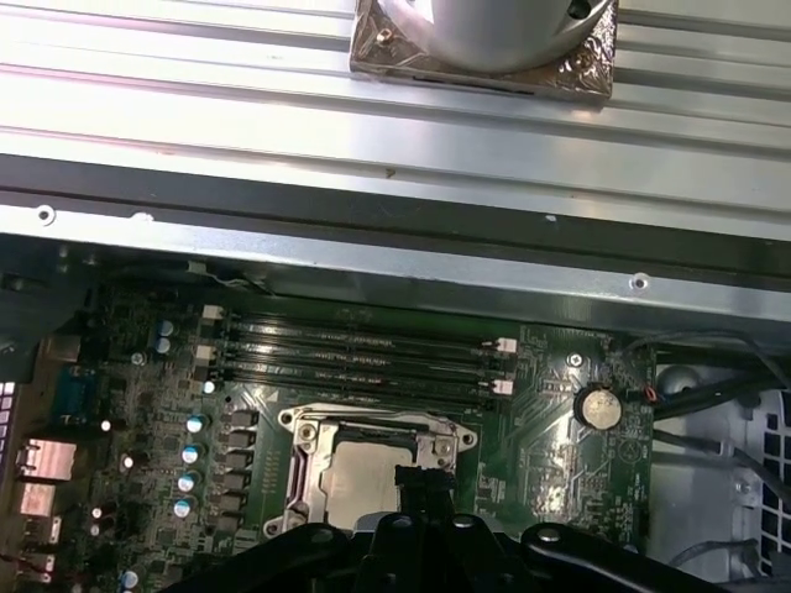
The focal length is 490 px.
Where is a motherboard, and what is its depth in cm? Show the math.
Position in the image: (224, 419)
Endpoints: (30, 436), (651, 454)
Size in pixels = √((651 − 30)² + (454 − 436)²) = 621 px
True size ≈ 31.1 cm
Distance = focal length × true size ÷ size in pixels = 490 × 31.1 ÷ 621 = 24.5 cm
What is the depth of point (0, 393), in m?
0.215
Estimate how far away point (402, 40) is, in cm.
30.1
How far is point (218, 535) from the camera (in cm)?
25.1
